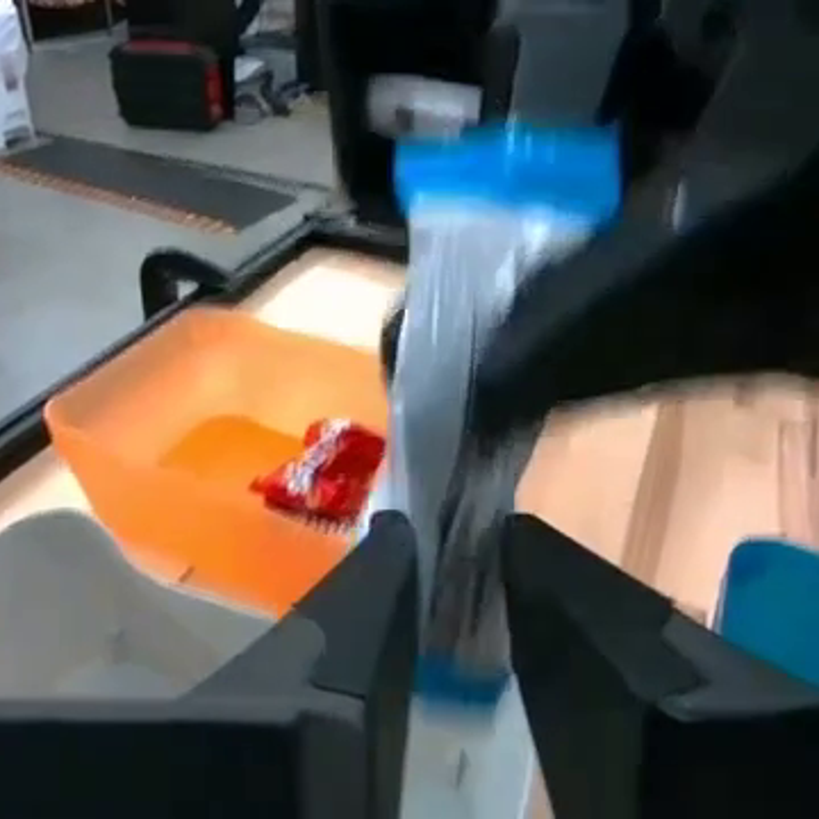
Question: Compared with the orange tray at pixel (183, 419), is the shiny red packet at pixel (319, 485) on the right or the left in the picture?
Answer: right

Question: Would a 10 centimetres advance of the gripper push its fingertips past the spot where they're even with the shiny red packet? Answer yes or no.
Answer: no

